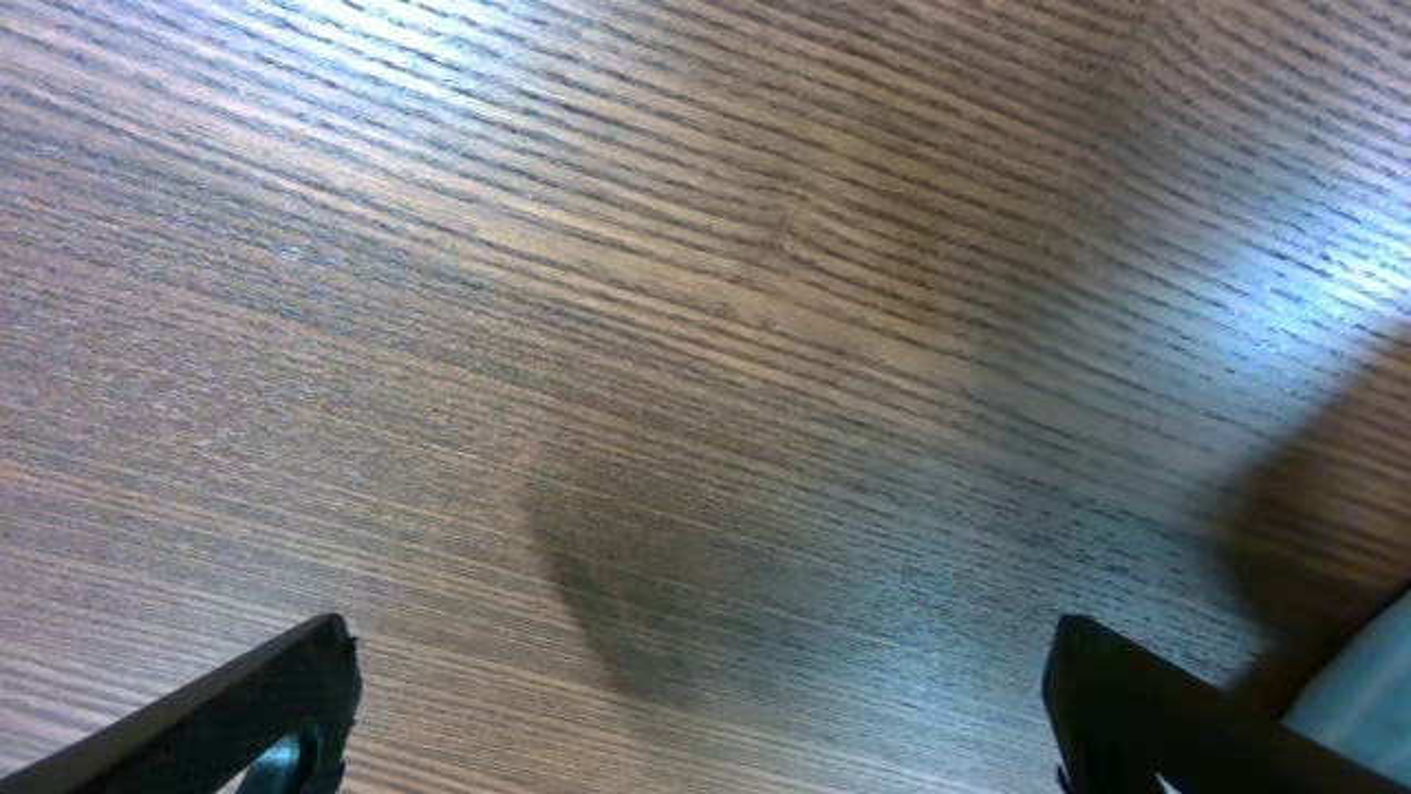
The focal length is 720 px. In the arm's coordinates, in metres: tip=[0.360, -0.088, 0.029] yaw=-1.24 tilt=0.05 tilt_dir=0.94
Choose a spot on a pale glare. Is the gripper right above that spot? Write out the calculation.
Pale glare: pixel (1345, 243)
Where the gripper would land: (708, 494)
Gap right in the picture ≈ 0.097 m
Gap up in the picture ≈ 0.049 m
Picture right, in the arm's axes = (cos(yaw), sin(yaw)) = (cos(-1.24), sin(-1.24)) = (0.325, -0.946)
Picture up, in the arm's axes = (-sin(yaw), cos(yaw)) = (0.946, 0.325)
Move = gap right · picture right + gap up · picture up = 0.097 · (0.325, -0.946) + 0.049 · (0.946, 0.325) = (0.078, -0.076) m
New position = tip + move = (0.360, -0.088) + (0.078, -0.076) = (0.438, -0.164) m
Distance to move = √(0.078² + (-0.076)²) = 0.109 m
Lined up (within 0.02 m)? 0.109 ≥ 0.02, so no
